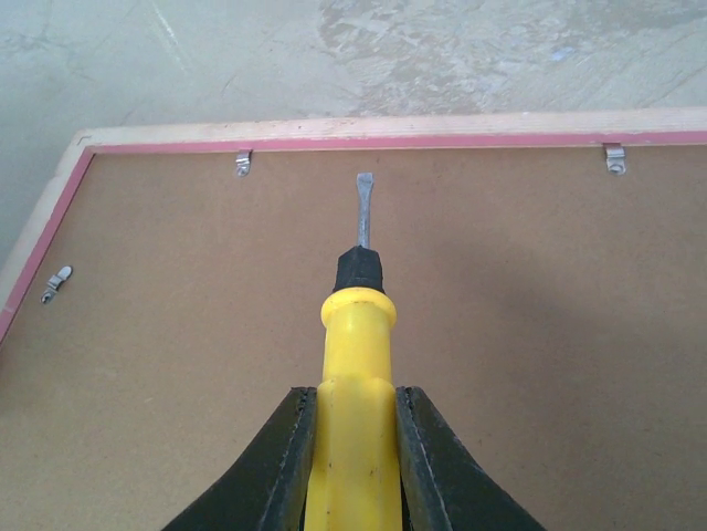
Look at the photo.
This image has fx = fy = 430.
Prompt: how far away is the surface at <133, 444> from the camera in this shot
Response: 7.4 inches

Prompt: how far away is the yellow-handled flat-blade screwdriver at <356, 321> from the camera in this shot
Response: 3.9 inches

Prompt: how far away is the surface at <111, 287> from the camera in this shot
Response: 9.0 inches

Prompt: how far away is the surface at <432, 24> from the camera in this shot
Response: 11.4 inches

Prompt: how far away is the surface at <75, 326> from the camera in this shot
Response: 8.7 inches

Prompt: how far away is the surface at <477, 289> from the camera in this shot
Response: 7.6 inches

